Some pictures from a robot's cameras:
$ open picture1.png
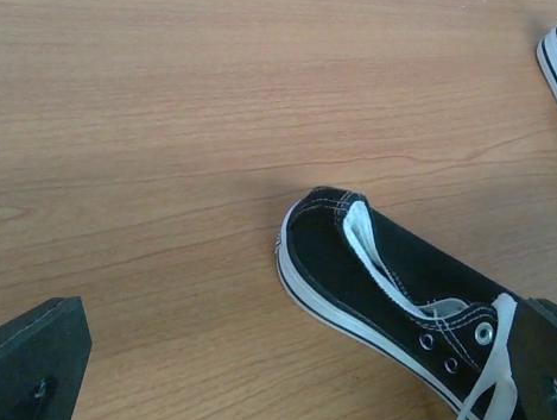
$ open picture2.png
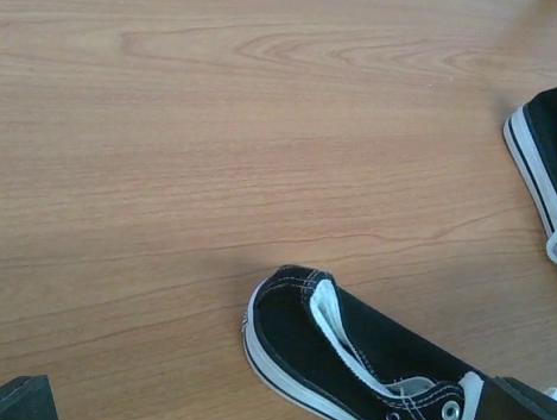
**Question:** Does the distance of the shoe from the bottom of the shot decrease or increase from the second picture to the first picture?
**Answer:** increase

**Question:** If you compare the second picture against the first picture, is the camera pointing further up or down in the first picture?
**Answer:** down

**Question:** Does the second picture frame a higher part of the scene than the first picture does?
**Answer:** yes

